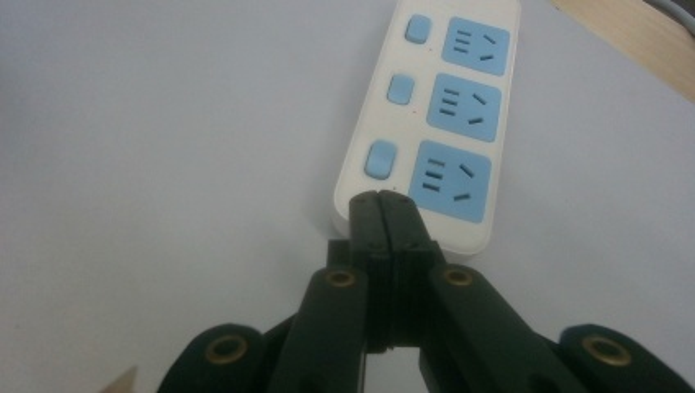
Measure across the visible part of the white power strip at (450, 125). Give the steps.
True size ≈ 7.1 cm
Opposite edges: (361, 112), (504, 133)
Size in pixels = √((504 - 361)² + (133 - 112)²) = 145 px
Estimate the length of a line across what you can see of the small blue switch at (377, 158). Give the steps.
True size ≈ 1.2 cm
Opposite edges: (368, 156), (393, 163)
Size in pixels = √((393 - 368)² + (163 - 156)²) = 26 px
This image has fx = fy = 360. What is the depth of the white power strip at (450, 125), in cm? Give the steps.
Depth = focal length × true size / size in pixels = 360 × 7.1 / 145 = 17.6 cm
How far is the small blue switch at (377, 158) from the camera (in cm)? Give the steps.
Depth = focal length × true size / size in pixels = 360 × 1.2 / 26 = 16.6 cm
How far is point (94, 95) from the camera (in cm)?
20.0
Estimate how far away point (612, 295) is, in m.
0.18
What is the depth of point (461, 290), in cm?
6.8
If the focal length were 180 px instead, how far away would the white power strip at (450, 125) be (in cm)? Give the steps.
Depth = focal length × true size / size in pixels = 180 × 7.1 / 145 = 8.8 cm
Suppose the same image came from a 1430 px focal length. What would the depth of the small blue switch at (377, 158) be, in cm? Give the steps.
Depth = focal length × true size / size in pixels = 1430 × 1.2 / 26 = 66.0 cm
